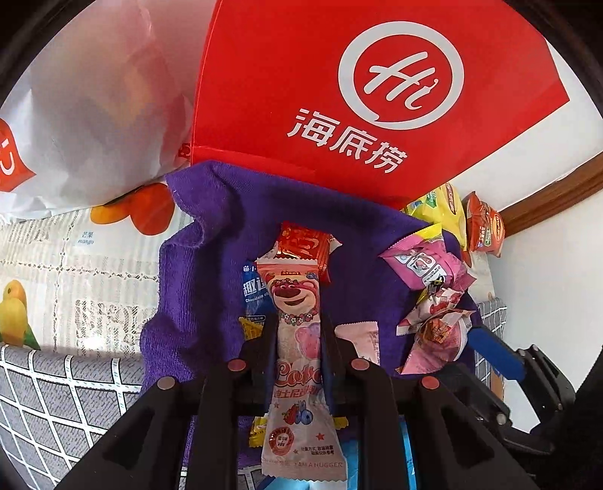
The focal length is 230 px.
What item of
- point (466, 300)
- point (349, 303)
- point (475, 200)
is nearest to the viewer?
point (349, 303)

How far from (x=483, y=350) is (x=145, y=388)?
22.1 centimetres

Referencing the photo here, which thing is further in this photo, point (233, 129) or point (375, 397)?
point (233, 129)

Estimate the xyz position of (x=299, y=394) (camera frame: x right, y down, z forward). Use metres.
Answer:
(0.001, 0.059, 0.092)

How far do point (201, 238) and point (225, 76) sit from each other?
9.8cm

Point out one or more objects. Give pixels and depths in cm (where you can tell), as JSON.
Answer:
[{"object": "long pink bear candy", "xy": [298, 339], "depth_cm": 10.6}, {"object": "white bag", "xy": [87, 102]}]

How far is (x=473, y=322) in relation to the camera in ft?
0.771

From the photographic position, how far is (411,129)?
13.3cm

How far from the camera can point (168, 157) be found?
0.161m

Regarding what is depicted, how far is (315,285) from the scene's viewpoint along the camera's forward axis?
12.9 cm

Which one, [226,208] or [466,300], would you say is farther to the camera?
[466,300]

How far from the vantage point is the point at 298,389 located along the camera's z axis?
0.093 metres

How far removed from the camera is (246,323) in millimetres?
149

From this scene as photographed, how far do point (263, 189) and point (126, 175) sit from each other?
0.115m

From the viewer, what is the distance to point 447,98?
0.099 meters

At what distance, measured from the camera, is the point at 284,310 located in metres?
0.117

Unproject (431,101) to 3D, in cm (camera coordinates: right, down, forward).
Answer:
(8.9, -10.5, 10.6)

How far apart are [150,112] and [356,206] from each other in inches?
7.65
